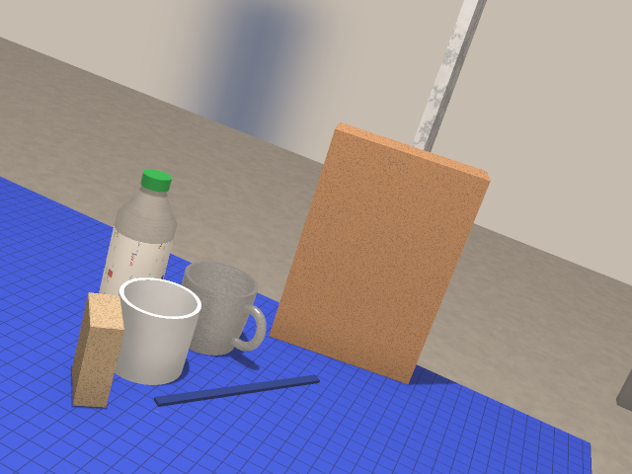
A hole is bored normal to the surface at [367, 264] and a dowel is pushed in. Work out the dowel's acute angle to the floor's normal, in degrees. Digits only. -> 90
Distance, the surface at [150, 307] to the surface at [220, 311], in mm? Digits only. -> 70
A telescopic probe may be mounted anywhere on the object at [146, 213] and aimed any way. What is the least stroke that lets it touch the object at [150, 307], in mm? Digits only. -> 10
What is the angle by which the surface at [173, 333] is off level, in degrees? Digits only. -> 89
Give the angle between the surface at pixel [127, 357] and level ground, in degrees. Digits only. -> 89
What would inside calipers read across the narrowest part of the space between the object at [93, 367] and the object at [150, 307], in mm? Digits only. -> 6
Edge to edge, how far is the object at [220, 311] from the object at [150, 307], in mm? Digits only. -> 13
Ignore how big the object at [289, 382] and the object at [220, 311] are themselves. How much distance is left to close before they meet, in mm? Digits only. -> 36
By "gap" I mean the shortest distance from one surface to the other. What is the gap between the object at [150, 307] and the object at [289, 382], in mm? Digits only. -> 21
